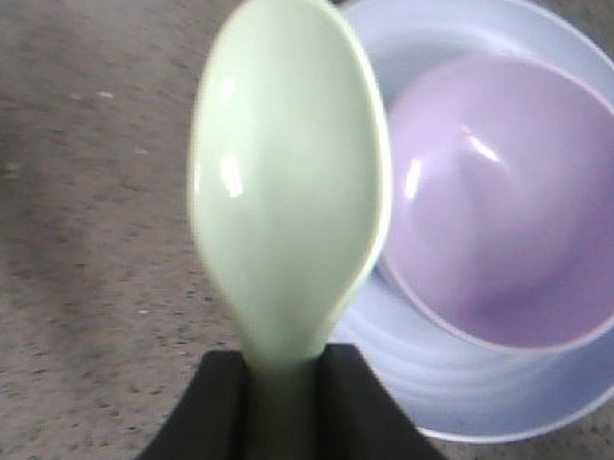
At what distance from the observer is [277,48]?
12.4 centimetres

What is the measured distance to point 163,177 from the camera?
1.103 feet

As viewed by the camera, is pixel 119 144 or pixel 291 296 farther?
pixel 119 144

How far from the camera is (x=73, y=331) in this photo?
313 mm

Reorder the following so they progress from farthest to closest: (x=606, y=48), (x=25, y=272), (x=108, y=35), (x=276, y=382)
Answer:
(x=606, y=48)
(x=108, y=35)
(x=25, y=272)
(x=276, y=382)

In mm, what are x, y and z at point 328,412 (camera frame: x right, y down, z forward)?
(3, 25, 100)

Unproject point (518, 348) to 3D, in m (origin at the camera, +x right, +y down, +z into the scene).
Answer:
(0.084, 0.047, 0.292)

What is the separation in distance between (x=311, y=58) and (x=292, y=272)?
0.04 meters

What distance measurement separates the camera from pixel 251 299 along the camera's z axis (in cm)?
11.7

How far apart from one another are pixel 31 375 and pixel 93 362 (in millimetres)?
26

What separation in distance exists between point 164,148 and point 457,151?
0.470ft

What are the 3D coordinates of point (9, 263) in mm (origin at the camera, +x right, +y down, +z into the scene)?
(-131, 15, 313)

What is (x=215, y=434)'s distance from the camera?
88 mm

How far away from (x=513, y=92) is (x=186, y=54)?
158 mm

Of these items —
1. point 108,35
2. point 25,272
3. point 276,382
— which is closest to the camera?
point 276,382

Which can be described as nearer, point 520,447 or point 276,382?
point 276,382

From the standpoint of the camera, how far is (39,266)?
1.035 ft

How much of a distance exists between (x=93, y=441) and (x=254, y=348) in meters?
0.22

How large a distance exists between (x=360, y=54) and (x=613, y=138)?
0.25m

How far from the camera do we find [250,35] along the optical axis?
0.13 metres

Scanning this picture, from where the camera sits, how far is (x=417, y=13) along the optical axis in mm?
362

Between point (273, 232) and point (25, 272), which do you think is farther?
point (25, 272)

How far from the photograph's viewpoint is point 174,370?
12.58 inches
